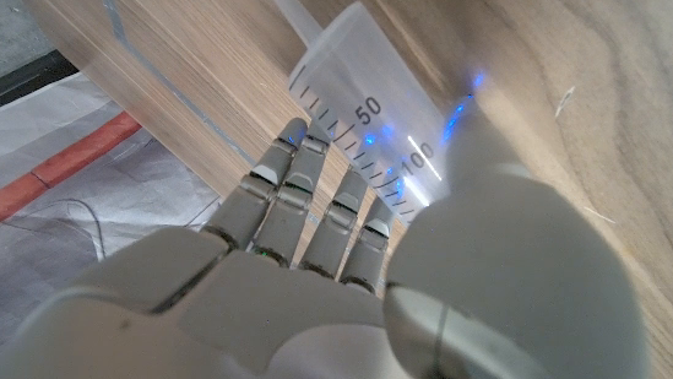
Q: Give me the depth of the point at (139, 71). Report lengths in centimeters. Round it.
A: The depth of the point at (139, 71) is 34 centimeters.
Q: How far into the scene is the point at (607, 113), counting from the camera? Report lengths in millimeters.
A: The camera sees the point at (607, 113) at a depth of 107 millimeters.
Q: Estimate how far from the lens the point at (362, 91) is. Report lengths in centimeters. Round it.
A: In camera coordinates, the point at (362, 91) has a depth of 10 centimeters.
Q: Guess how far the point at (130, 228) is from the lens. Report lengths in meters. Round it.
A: The range from the camera to the point at (130, 228) is 0.48 meters.
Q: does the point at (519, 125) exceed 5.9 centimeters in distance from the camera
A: Yes.
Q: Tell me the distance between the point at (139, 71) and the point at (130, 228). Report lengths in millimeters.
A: From the point at (139, 71) to the point at (130, 228) it is 270 millimeters.
